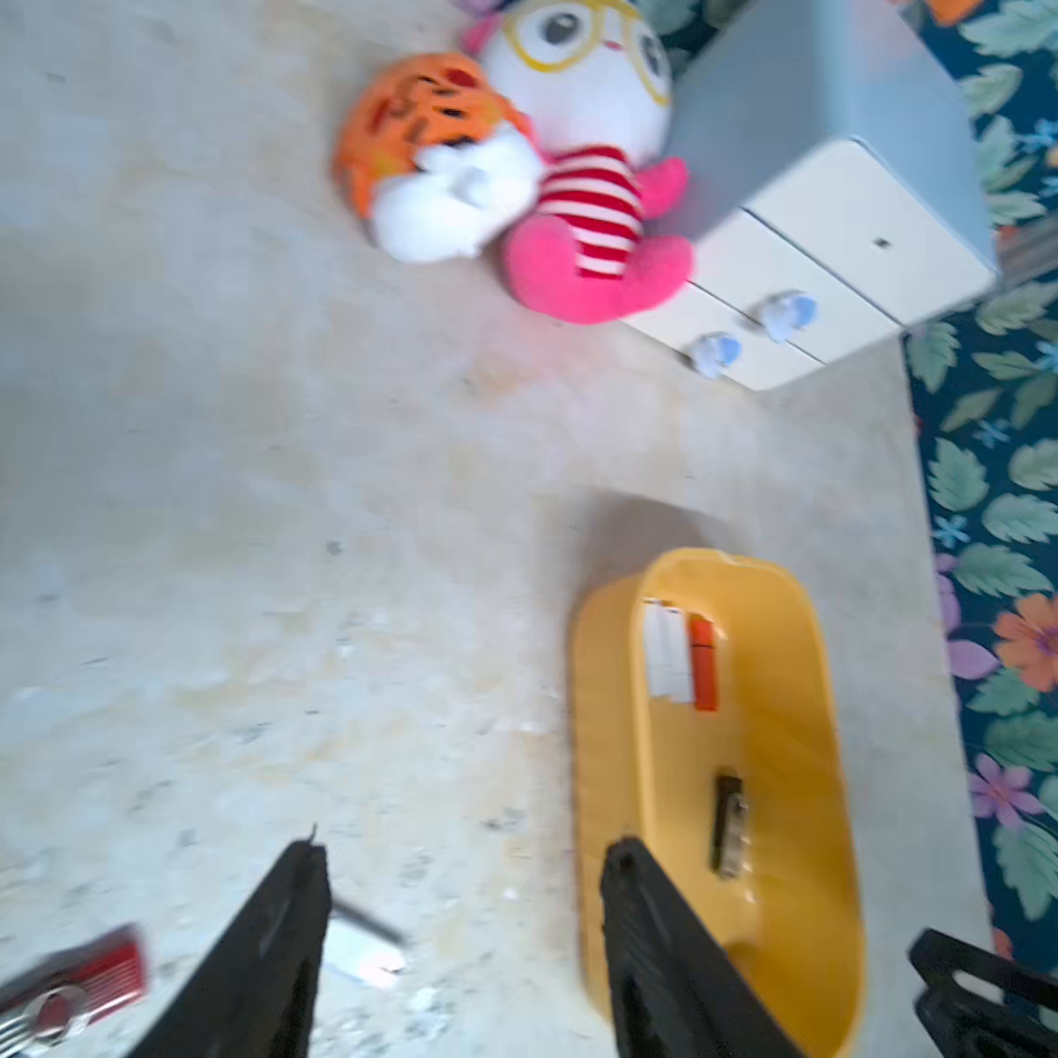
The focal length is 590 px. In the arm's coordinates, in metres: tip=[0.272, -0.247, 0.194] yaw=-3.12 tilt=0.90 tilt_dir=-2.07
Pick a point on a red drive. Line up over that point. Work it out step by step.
Red drive: pixel (87, 982)
Where the gripper would land: (244, 770)
Offset right in the image ≈ -0.045 m
Offset up in the image ≈ -0.063 m
Image right, in the arm's axes = (cos(yaw), sin(yaw)) = (cos(-3.12), sin(-3.12)) = (-1.000, -0.022)
Image up, in the arm's axes = (-sin(yaw), cos(yaw)) = (0.022, -1.000)
Move = offset right · image right + offset up · image up = -0.045 · (-1.000, -0.022) + (-0.063) · (0.022, -1.000) = (0.044, 0.064) m
New position = tip + move = (0.272, -0.247) + (0.044, 0.064) = (0.316, -0.183) m
Distance to move = √(0.044² + 0.064²) = 0.078 m
Lined up to begin with (within 0.02 m)? 0.078 ≥ 0.02, so no
